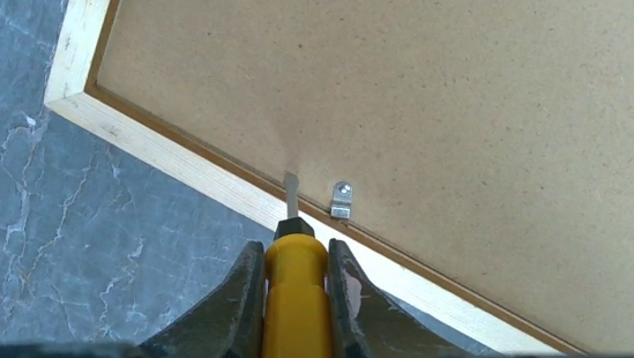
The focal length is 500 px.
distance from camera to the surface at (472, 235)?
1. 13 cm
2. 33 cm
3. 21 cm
3
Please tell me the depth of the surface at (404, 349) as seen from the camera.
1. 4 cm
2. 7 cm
2
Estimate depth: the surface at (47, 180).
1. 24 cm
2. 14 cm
1
